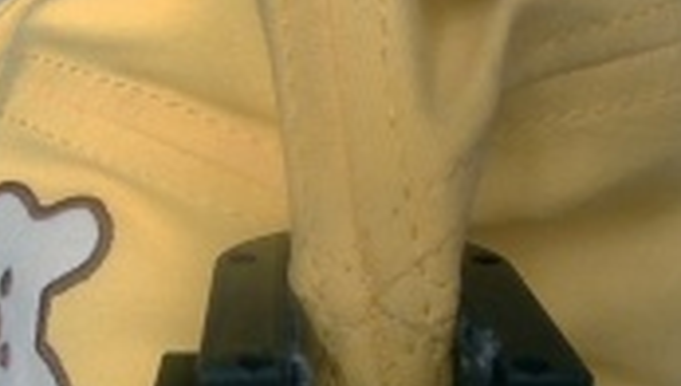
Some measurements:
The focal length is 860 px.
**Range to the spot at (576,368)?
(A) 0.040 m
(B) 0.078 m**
B

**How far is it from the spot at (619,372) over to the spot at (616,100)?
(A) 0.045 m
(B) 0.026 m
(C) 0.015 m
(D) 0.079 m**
A

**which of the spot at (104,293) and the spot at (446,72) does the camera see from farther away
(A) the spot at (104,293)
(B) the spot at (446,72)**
A

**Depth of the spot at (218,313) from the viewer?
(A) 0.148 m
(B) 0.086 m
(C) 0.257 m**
B

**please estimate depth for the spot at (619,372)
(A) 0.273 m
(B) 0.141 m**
B

